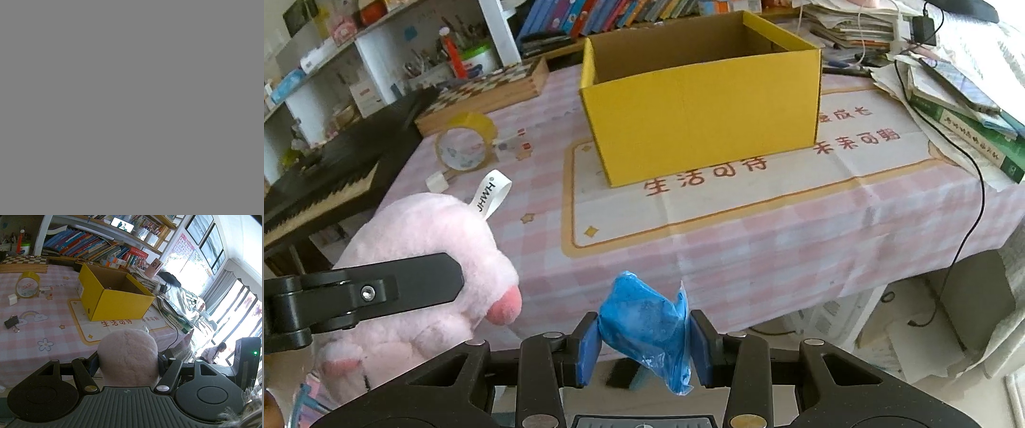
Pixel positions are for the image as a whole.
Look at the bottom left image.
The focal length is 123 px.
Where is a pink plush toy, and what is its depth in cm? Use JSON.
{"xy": [128, 357], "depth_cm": 10.8}
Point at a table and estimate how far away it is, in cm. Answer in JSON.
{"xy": [49, 333], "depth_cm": 26.7}
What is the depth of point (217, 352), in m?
1.900
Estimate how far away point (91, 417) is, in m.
0.039
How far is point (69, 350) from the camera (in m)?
0.265
